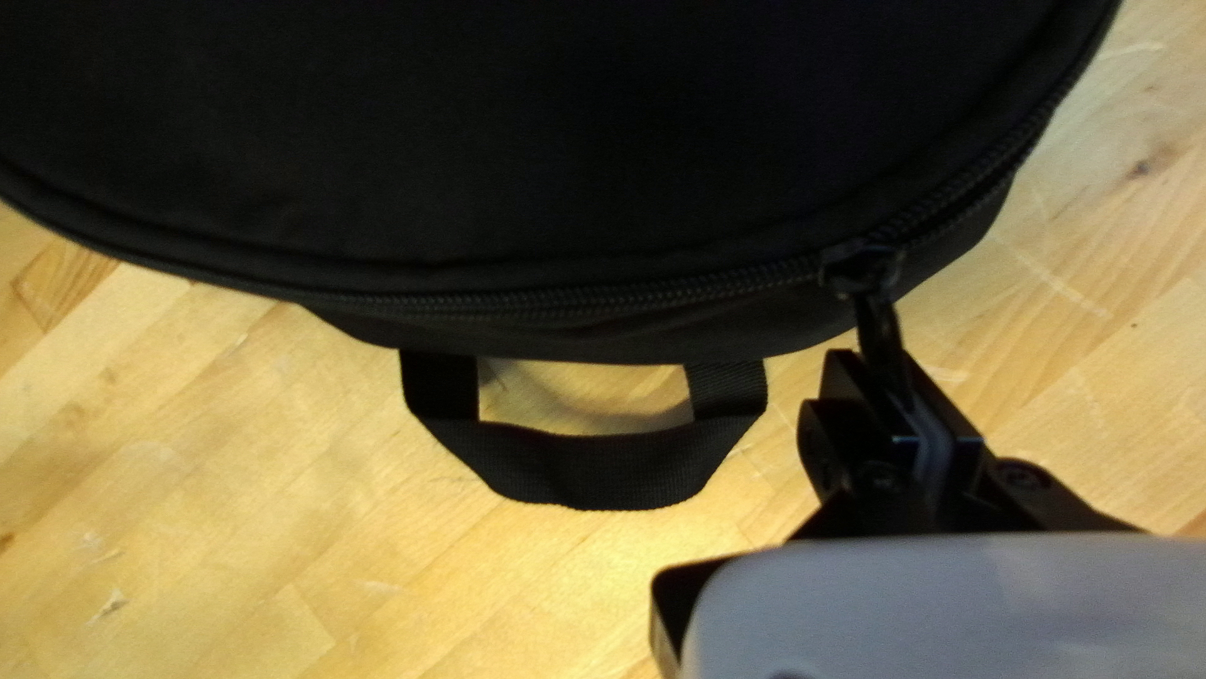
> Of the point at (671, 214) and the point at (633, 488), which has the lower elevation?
The point at (633, 488)
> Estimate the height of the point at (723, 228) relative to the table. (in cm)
9.3 centimeters
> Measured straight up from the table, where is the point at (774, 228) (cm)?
9.3 centimeters
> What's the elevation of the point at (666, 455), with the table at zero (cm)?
2.0 centimeters
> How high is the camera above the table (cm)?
22.9 centimeters
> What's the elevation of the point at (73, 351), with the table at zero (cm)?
0.0 centimeters
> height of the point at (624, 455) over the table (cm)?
2.2 centimeters
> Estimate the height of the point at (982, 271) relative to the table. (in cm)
0.0 centimeters
